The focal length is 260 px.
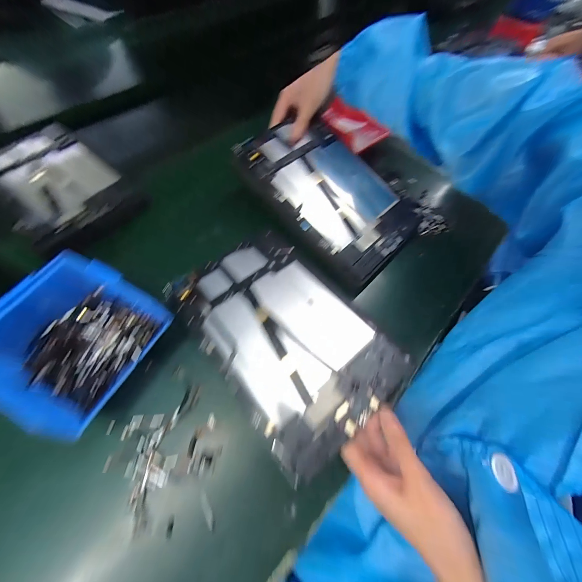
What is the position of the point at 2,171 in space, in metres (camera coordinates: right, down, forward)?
(-0.421, -0.174, 0.382)

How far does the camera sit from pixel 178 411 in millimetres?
263

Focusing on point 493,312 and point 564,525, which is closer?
point 564,525

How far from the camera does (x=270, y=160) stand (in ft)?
1.146

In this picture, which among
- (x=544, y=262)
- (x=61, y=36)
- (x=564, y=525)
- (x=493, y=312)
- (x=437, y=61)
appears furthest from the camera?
(x=61, y=36)

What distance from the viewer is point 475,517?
0.597ft

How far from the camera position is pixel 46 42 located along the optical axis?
75.5 centimetres

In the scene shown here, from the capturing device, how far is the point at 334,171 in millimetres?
366

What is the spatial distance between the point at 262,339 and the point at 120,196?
0.996 ft

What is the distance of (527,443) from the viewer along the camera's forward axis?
16.2 cm

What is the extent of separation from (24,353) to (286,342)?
0.266m

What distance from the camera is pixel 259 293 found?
11.72 inches

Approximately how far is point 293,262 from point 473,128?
0.816ft

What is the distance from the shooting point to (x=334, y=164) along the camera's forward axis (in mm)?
369

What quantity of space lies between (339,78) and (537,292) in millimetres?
339

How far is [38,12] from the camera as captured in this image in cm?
70.6

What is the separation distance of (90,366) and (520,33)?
1179 millimetres

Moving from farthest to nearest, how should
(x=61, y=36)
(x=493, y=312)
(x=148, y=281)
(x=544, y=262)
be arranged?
(x=61, y=36) > (x=148, y=281) > (x=493, y=312) > (x=544, y=262)

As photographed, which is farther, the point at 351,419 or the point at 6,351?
the point at 6,351

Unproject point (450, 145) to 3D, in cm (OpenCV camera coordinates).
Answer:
(19.0, -17.2, 31.0)

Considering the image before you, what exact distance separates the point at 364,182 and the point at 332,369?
0.870 ft

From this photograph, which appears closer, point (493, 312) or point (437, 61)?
point (493, 312)

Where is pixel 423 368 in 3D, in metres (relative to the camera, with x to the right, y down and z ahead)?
(0.151, 0.088, 0.298)
